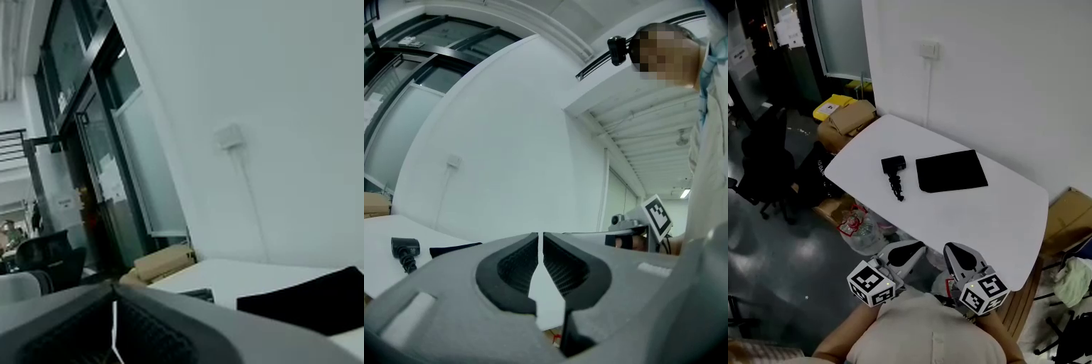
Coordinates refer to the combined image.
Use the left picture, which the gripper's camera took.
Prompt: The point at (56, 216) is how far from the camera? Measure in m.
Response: 2.962 m

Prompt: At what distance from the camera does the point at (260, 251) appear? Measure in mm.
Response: 899 mm

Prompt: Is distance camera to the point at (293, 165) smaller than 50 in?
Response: yes

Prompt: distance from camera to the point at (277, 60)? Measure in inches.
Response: 27.5 in

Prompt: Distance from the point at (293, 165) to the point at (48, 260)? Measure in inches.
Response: 46.7 in

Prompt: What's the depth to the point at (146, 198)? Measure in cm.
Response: 211.5 cm

